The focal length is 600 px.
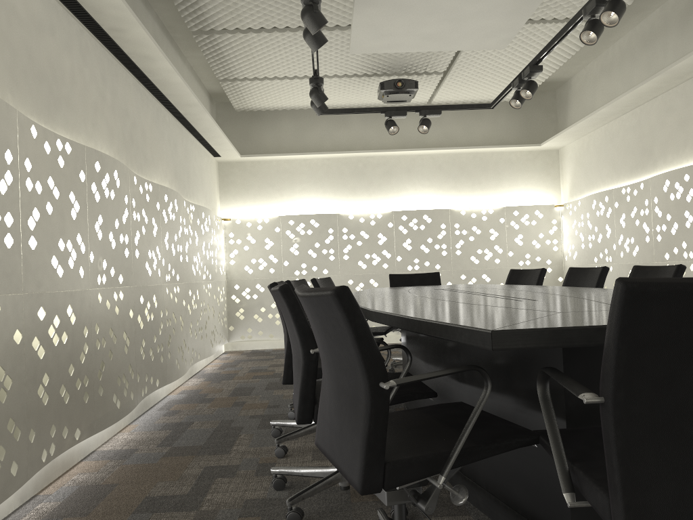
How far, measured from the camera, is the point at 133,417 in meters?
3.40

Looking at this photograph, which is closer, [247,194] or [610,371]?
[610,371]

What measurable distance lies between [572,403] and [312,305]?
0.69 meters

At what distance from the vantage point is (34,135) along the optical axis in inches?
93.4

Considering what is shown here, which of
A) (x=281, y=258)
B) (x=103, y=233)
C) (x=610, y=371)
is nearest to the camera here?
(x=610, y=371)

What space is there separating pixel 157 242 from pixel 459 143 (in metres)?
3.83

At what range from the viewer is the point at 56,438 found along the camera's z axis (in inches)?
92.6

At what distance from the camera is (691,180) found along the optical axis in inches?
161

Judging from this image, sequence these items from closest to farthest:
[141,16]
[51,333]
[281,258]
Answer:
[51,333] < [141,16] < [281,258]

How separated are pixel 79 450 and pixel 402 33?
2756 mm

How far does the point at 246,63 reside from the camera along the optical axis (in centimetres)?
482

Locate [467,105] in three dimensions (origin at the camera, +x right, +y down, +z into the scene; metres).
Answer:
(0.98, -1.25, 4.86)

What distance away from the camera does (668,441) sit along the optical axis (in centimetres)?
101

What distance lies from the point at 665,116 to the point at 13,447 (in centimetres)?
462

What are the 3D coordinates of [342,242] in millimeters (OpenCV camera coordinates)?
(-46, -189, 6321)

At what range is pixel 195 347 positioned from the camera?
4790 millimetres

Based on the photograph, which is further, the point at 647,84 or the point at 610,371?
the point at 647,84

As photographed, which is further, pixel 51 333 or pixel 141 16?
pixel 141 16

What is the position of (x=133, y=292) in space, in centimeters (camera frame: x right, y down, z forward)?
(-117, 18, 330)

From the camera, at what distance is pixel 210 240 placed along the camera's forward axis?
5537 millimetres

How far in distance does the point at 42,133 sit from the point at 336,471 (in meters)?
1.71

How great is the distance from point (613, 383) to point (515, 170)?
19.1 feet

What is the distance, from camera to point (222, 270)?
599cm
